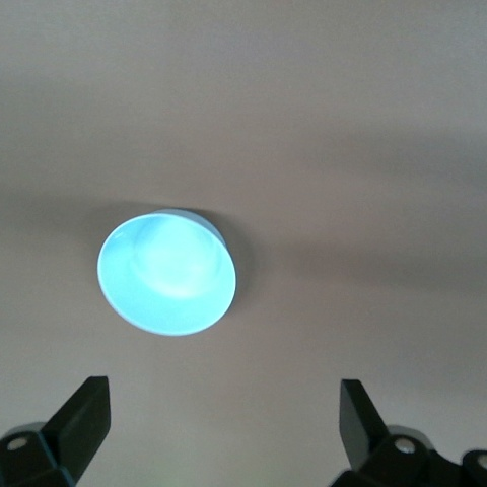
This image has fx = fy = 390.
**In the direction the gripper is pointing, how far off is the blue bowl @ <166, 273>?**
Roughly 22.5 cm.

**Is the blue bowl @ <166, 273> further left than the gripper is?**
Yes.

